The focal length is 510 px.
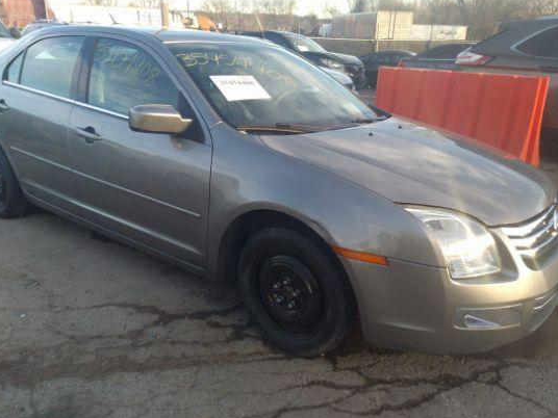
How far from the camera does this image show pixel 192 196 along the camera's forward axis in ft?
9.09

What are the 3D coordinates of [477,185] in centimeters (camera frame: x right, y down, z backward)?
(97, -11, -244)

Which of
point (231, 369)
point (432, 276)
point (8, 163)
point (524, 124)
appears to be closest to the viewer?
point (432, 276)

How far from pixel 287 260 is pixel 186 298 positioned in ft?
3.30

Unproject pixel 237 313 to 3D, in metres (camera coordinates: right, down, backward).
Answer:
(-0.25, 0.63, -3.05)

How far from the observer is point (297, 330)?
8.54ft

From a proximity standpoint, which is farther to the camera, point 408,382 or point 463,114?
point 463,114

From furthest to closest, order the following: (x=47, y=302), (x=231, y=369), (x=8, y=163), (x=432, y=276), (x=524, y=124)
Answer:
(x=524, y=124), (x=8, y=163), (x=47, y=302), (x=231, y=369), (x=432, y=276)

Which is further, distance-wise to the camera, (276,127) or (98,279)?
(98,279)

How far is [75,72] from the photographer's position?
3535 mm

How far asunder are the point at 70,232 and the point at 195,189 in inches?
76.3

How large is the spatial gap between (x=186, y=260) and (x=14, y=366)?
100cm

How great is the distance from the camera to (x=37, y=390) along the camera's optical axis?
236cm

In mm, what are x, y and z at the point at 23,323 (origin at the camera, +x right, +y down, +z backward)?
(-1445, 651, -2911)

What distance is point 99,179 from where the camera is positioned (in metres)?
3.27

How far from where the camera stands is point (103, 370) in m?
2.51

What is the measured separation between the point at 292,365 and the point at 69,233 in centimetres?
248

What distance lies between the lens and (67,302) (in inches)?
124

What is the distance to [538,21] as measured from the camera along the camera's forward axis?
6172 mm

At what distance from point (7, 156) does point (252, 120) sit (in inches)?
93.1

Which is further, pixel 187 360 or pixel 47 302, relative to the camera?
pixel 47 302

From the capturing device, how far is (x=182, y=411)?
2241mm

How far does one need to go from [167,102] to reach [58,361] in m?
1.51
